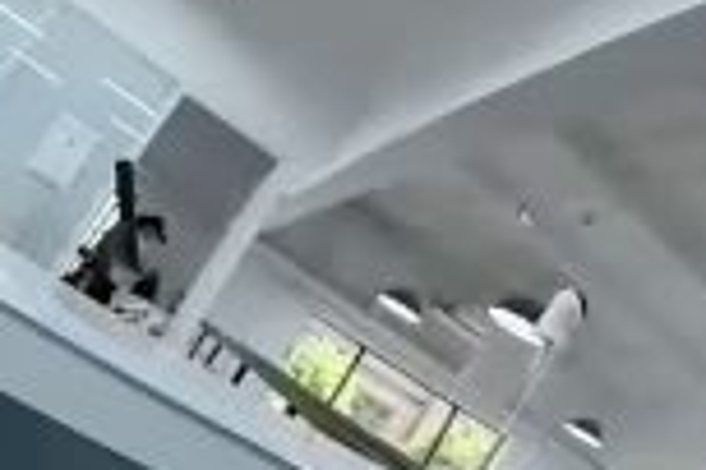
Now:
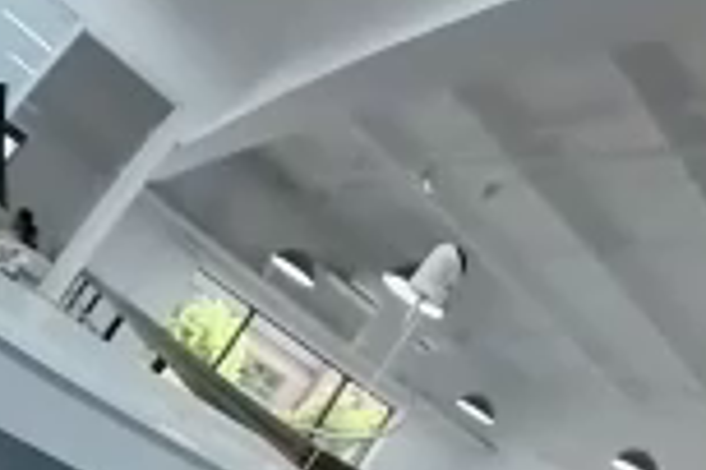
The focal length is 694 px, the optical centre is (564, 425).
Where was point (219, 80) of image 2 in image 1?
[318, 133]
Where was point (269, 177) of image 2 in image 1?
[371, 220]
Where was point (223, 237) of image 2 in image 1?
[331, 280]
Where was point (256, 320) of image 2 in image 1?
[365, 356]
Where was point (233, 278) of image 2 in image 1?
[341, 318]
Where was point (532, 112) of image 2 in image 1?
[623, 139]
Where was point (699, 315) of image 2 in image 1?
out of view
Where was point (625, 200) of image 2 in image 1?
out of view
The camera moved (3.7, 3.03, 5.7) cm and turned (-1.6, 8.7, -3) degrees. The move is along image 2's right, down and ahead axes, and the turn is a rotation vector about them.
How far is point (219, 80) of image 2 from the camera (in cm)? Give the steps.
In image 1: (318, 133)
Lens distortion: too large to triangulate
Estimated depth ≈ 447.7 cm
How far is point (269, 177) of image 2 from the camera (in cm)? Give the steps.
In image 1: (371, 220)
Lens distortion: too large to triangulate
Estimated depth ≈ 645.3 cm
